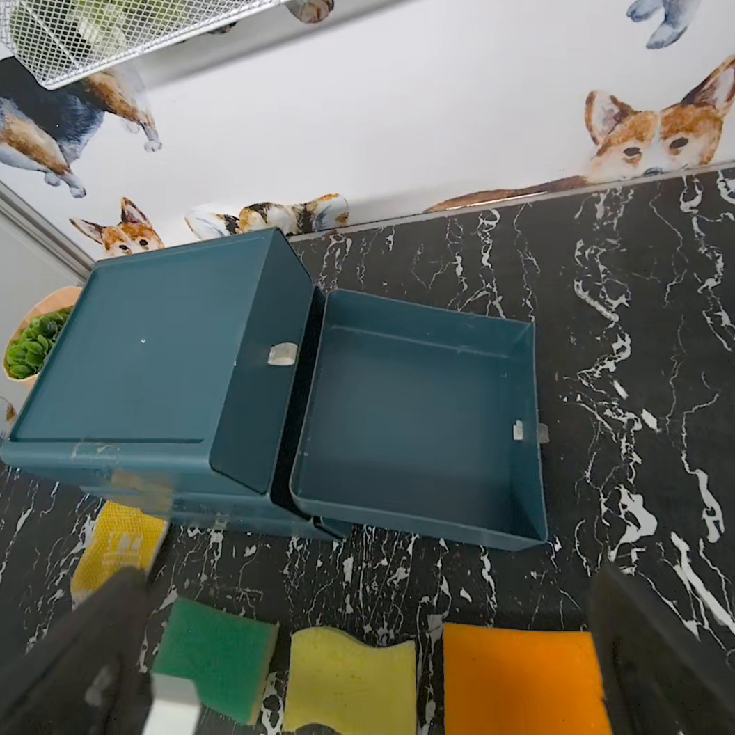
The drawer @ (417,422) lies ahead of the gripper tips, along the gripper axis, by 11.9 inches.
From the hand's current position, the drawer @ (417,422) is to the right.
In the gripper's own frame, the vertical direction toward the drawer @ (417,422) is down.
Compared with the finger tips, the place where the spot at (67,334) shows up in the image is higher.
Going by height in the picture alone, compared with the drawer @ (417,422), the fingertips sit lower.
